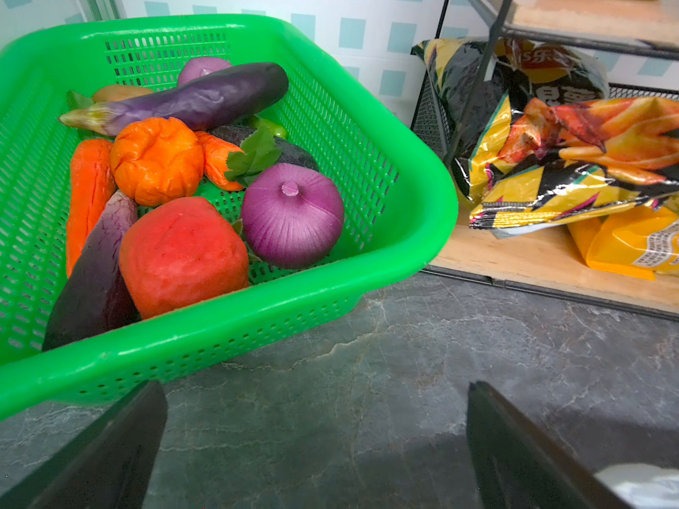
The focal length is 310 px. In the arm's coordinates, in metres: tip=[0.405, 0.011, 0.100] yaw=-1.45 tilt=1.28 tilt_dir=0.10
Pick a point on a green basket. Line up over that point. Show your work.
Green basket: at (153, 26)
Spot straight below the gripper: (301, 471)
Gap right in the picture ≈ -0.159 m
Gap up in the picture ≈ 0.327 m
Picture right, in the arm's axes = (cos(yaw), sin(yaw)) = (cos(-1.45), sin(-1.45)) = (0.121, -0.993)
Picture up, in the arm's axes = (-sin(yaw), cos(yaw)) = (0.993, 0.121)
Move = gap right × picture right + gap up × picture up = -0.159 × (0.121, -0.993) + 0.327 × (0.993, 0.121) = (0.305, 0.197) m
Goal = tip + move = (0.405, 0.011) + (0.305, 0.197) = (0.710, 0.208) m
Length of the move = √(0.305² + 0.197²) = 0.363 m
Lined up to begin with (within 0.02 m)? 0.363 ≥ 0.02, so no
